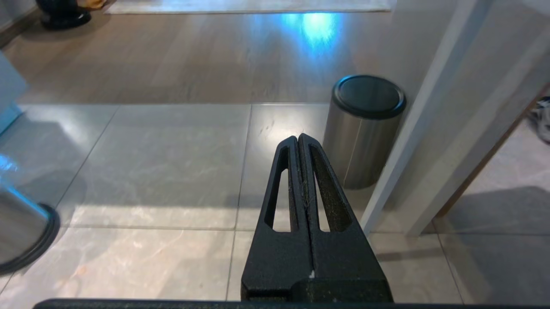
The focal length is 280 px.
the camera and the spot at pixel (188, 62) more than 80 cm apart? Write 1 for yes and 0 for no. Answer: 1
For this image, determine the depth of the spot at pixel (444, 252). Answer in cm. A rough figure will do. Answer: 80 cm
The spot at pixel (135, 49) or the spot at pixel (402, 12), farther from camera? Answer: The spot at pixel (135, 49)
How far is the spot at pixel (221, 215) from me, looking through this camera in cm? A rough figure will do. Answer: 87 cm
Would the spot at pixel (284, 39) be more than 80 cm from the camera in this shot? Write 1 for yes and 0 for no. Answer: 1
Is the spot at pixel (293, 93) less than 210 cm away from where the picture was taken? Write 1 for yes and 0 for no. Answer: 1
